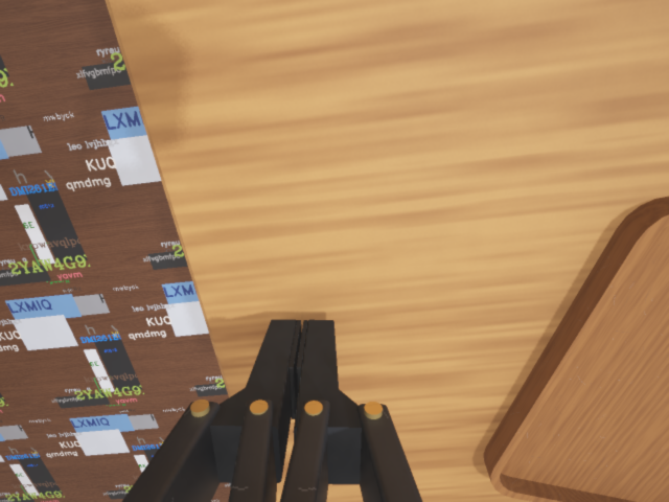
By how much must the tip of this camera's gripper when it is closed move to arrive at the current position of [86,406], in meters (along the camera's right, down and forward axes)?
(-0.661, 0.387, 0.999)

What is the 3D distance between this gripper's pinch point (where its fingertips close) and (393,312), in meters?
0.035

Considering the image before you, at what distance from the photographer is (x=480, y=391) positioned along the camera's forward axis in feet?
0.563

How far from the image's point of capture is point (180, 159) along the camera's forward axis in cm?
13.2

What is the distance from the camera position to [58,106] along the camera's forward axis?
2.664 feet

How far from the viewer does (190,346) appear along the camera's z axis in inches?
41.65

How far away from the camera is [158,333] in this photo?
1041 millimetres

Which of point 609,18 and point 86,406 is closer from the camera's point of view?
point 609,18

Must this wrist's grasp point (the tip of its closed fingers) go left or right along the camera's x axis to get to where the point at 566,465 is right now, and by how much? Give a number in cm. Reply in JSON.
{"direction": "right", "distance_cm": 11.2}

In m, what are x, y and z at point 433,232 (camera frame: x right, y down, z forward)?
(0.033, -0.006, 0.142)

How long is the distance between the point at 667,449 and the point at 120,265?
1.000 m

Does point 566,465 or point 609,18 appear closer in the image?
point 609,18

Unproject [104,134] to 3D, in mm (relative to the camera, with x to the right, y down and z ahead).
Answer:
(-452, -228, 834)

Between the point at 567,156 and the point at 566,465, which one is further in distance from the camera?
the point at 566,465

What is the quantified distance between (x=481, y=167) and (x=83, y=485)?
1.603 metres

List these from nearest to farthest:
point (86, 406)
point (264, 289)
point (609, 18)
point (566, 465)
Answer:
point (609, 18)
point (264, 289)
point (566, 465)
point (86, 406)

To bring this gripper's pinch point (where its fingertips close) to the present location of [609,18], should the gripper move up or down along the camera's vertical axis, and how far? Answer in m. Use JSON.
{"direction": "up", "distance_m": 0.096}

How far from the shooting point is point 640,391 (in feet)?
0.545

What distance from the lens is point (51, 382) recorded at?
1117 millimetres

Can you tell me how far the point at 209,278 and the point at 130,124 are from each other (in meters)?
0.802

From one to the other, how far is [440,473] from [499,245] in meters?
0.114

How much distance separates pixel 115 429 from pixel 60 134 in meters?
0.812

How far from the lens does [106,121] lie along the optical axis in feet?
2.701

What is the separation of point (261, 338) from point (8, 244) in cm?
104.5

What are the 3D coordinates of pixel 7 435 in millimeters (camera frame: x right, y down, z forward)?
(-927, 524, 1208)

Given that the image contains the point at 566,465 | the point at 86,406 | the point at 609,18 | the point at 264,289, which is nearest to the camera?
the point at 609,18

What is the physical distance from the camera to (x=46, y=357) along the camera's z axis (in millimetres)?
1081
